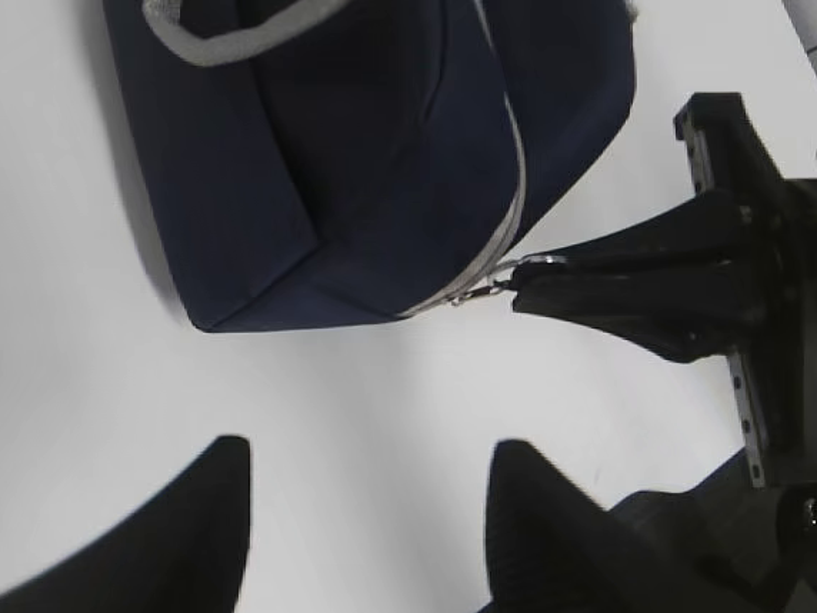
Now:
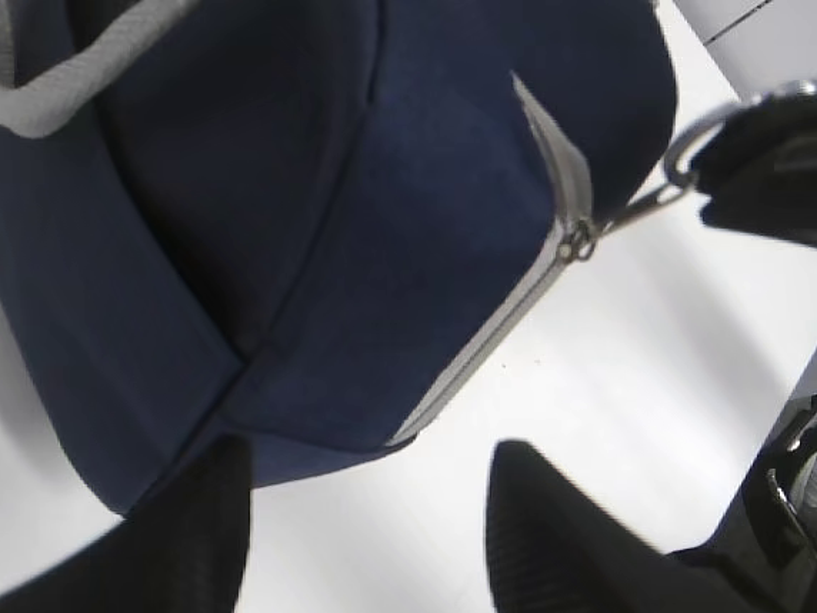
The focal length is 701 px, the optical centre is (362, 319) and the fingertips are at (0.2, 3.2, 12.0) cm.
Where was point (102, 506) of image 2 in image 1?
[191, 325]
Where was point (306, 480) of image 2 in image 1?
[337, 330]
